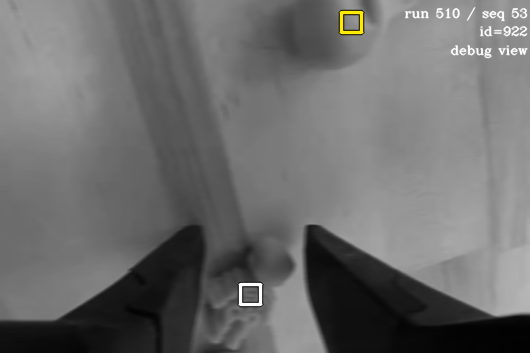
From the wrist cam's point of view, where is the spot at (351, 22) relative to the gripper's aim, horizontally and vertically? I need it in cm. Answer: Right 1.5 cm / up 6.0 cm
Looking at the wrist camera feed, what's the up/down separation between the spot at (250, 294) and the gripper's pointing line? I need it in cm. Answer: Down 0.6 cm
